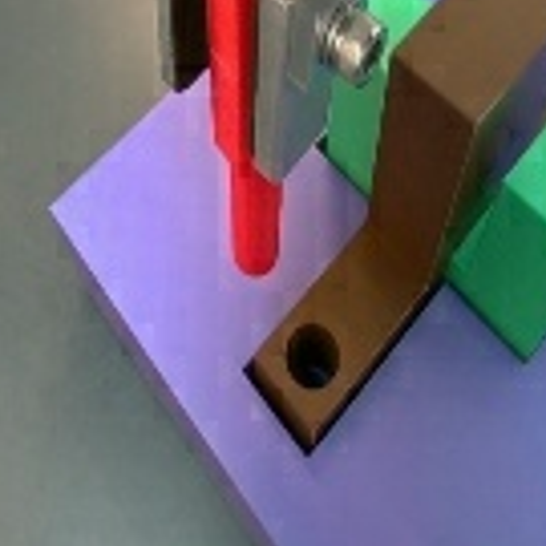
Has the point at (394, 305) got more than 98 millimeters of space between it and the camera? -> Yep
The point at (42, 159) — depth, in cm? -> Approximately 33.9 centimeters
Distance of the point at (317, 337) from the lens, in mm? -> Approximately 240 millimeters
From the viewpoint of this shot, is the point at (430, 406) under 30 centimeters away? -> Yep
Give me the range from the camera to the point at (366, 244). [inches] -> Approximately 9.6 inches
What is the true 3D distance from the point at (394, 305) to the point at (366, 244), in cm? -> Approximately 2.1 centimeters
